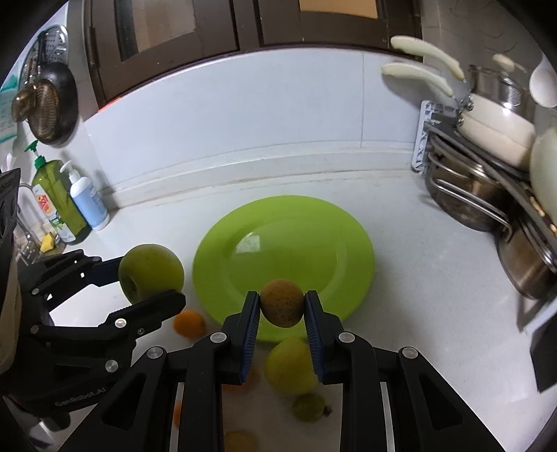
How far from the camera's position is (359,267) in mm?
228

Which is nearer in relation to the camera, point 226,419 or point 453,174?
point 226,419

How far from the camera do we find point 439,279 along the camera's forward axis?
0.218 meters

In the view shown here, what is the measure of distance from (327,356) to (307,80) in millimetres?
387

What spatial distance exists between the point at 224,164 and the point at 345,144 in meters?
0.242

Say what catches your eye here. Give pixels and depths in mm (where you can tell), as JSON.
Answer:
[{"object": "soap bottles", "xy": [70, 201]}, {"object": "smaller olive fruit", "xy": [308, 407], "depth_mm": 130}, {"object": "green plate", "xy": [284, 257], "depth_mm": 266}, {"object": "small brown-speckled fruit", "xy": [283, 302], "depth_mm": 112}, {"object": "yellow-green fruit", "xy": [290, 364], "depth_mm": 140}]

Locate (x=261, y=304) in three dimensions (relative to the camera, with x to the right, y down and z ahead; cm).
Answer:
(-1.2, 3.7, 11.8)

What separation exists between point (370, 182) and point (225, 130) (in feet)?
0.951

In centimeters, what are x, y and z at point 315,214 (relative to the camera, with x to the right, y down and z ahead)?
(4.8, -3.6, 30.4)

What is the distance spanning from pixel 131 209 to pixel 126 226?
0.223 feet

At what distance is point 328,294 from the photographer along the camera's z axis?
0.217m

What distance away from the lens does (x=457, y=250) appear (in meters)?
0.243

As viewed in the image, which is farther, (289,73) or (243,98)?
(243,98)

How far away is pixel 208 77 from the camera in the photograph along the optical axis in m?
0.272

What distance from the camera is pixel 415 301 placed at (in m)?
0.205

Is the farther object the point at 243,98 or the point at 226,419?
the point at 243,98

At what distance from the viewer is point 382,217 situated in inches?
12.06

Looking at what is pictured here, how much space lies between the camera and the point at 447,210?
0.292 metres
